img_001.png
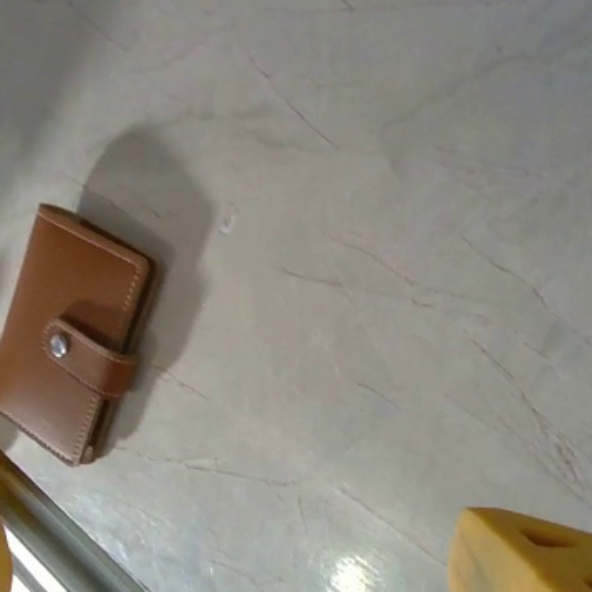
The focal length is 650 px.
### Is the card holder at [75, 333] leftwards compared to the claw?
Yes

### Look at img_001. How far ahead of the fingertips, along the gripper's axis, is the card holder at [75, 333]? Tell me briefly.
18.4 centimeters more.

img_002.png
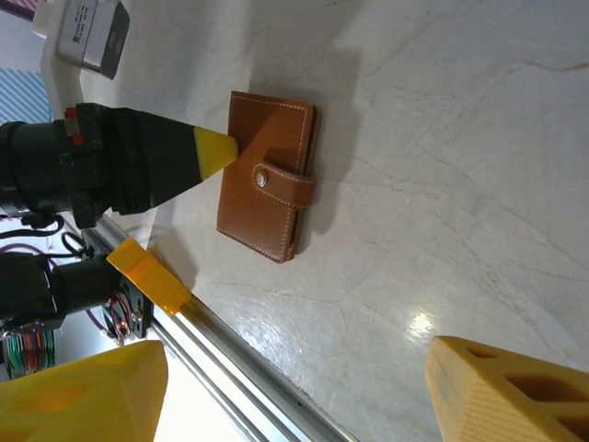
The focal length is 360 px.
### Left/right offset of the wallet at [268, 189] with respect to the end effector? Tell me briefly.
From here, 1.7 centimeters left.

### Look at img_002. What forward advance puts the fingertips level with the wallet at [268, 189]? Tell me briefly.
About 15.3 centimeters along the axis.

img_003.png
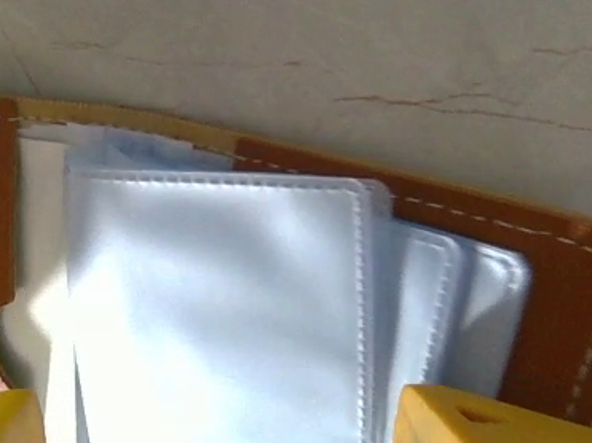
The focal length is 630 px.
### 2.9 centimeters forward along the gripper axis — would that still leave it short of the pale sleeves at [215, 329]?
No

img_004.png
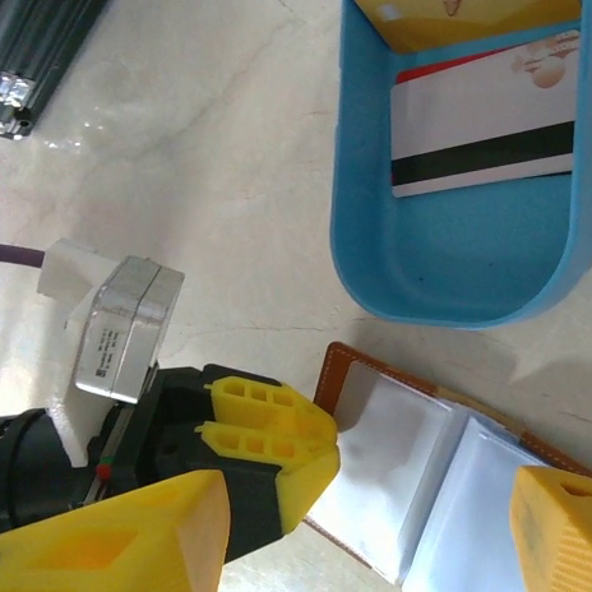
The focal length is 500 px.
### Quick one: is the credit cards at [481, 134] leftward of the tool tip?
No

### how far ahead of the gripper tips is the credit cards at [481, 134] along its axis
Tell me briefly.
About 16.1 centimeters, forward only.

